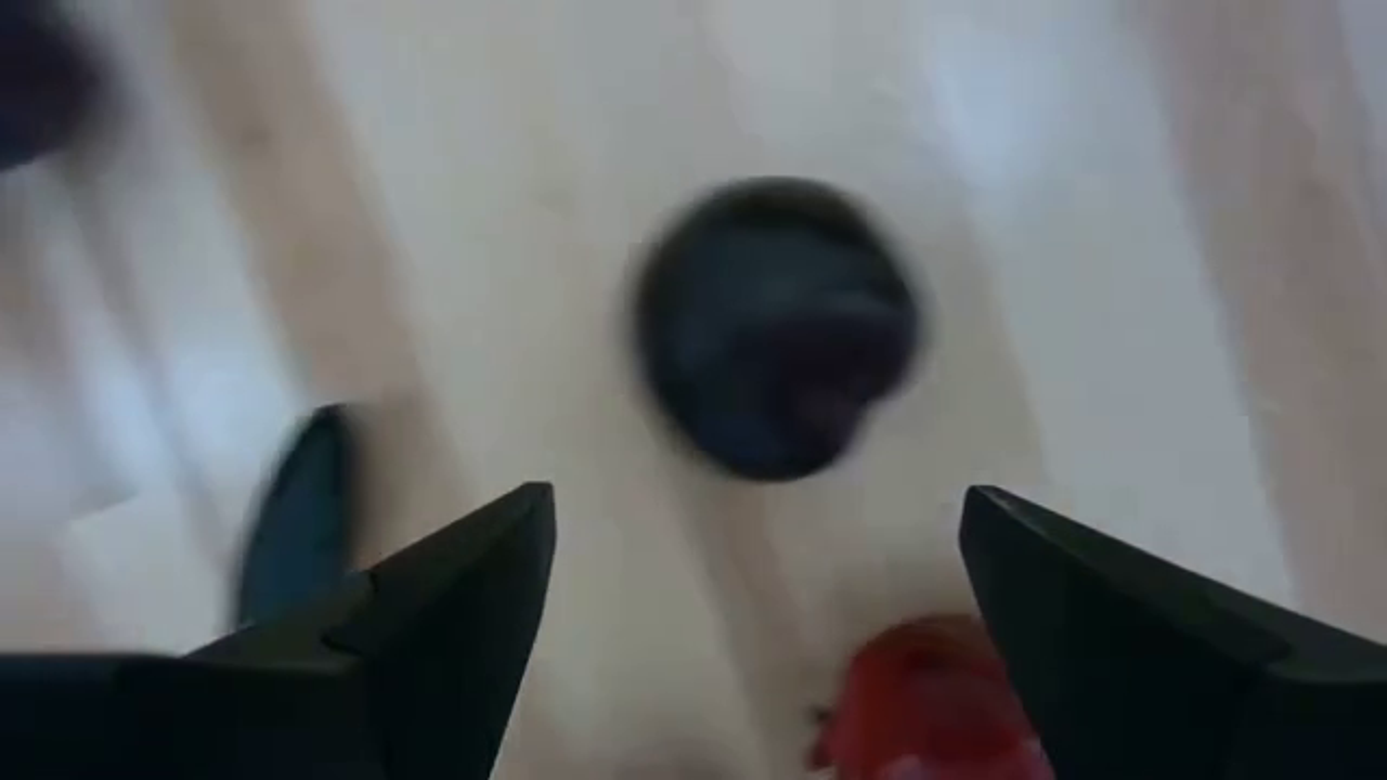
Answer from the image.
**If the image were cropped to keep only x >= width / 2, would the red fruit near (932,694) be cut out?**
no

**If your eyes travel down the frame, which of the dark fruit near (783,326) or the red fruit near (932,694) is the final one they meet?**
the red fruit

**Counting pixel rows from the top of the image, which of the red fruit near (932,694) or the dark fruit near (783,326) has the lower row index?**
the dark fruit

